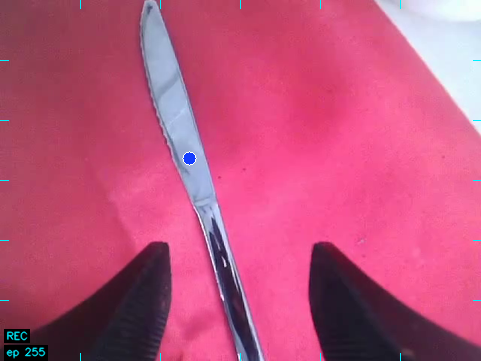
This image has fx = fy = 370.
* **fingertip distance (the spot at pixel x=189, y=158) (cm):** 6.4
